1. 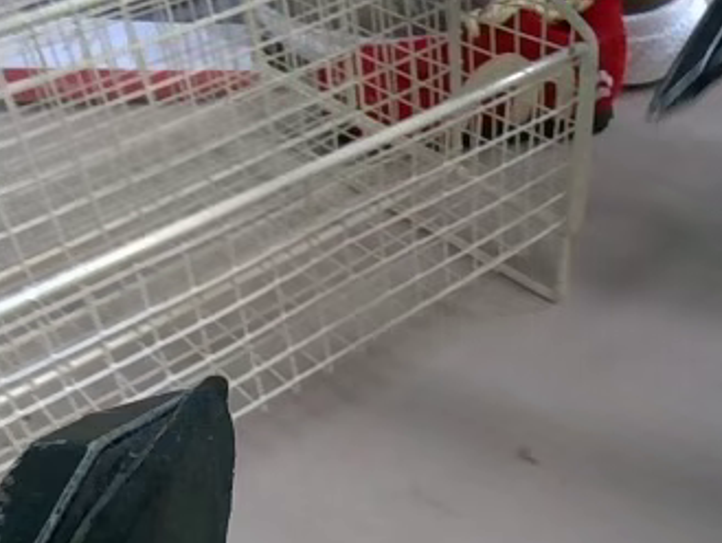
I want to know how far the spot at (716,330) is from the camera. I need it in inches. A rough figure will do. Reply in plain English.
Seen from the camera, the spot at (716,330) lies at a depth of 12 inches.

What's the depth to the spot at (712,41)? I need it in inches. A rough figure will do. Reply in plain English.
The image puts the spot at (712,41) at a depth of 9 inches.

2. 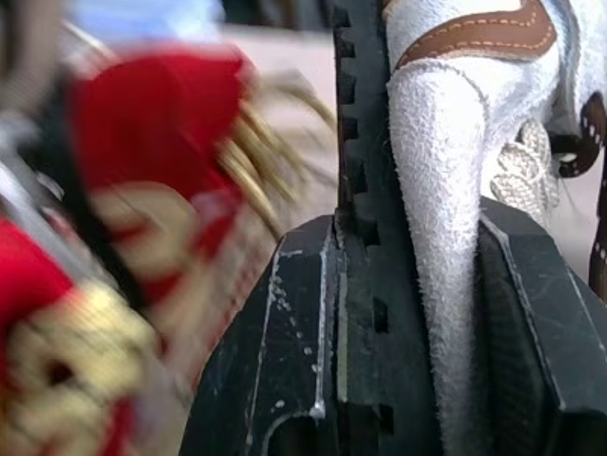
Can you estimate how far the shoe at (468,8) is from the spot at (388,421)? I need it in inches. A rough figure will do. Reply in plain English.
The straight-line distance between the spot at (388,421) and the shoe at (468,8) is 3 inches.

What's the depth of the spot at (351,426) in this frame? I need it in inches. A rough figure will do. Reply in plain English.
From the lens, the spot at (351,426) is about 3 inches away.

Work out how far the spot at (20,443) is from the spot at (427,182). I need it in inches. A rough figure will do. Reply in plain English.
The distance separating the spot at (20,443) and the spot at (427,182) is roughly 3 inches.

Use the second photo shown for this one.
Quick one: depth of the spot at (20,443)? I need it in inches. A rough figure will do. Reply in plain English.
Looking through the camera, the spot at (20,443) is about 4 inches away.

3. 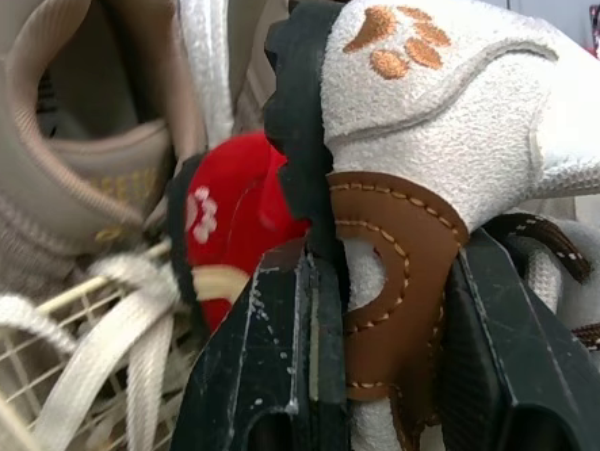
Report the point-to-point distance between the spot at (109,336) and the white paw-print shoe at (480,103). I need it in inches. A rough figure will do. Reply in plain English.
A straight line from the spot at (109,336) to the white paw-print shoe at (480,103) would be 5 inches long.

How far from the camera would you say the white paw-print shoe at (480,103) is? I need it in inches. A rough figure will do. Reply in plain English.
The image puts the white paw-print shoe at (480,103) at a depth of 3 inches.

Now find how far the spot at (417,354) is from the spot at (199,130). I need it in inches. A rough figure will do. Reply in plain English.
The real-world distance between the spot at (199,130) and the spot at (417,354) is approximately 5 inches.

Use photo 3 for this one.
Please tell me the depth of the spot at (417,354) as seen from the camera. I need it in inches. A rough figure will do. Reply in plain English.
Along the camera's viewing axis, the spot at (417,354) is 3 inches out.

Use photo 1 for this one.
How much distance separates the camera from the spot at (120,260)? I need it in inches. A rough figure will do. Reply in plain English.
From where the picture was taken, the spot at (120,260) is about 9 inches away.

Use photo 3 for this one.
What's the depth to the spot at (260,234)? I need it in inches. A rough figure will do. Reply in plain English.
From where the picture was taken, the spot at (260,234) is about 6 inches away.

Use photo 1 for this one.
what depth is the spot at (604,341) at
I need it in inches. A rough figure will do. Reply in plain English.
The distance from the camera to the spot at (604,341) is 13 inches.

